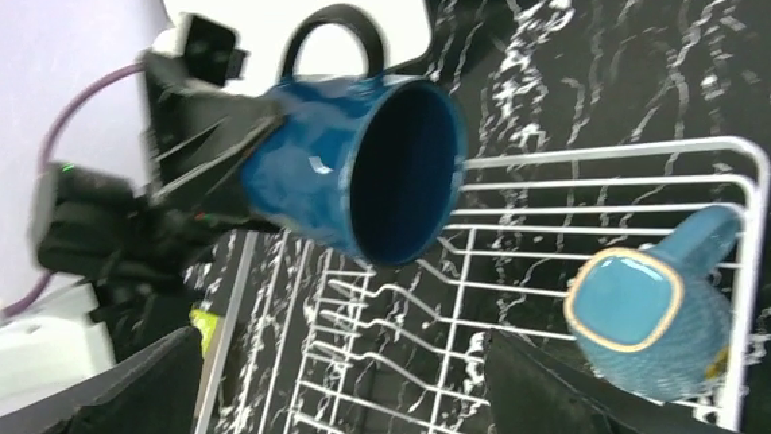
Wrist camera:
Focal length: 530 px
[request] The gripper must shift which way to line up with the light teal-blue cup at [646, 316], left or right?
[reply] right
[request] Along the gripper's forward direction, how far do the fingertips have left to the dark blue cup at [361, 134], in mm?
[reply] 97 mm
[request] Where is the dark blue cup at [361, 134] left-right relative to the gripper fingers, and how far, in mm?
[reply] 9 mm right
[request] find the forward offset of the light teal-blue cup at [646, 316] from the fingertips along the approach axis
Answer in mm.
[reply] 65 mm
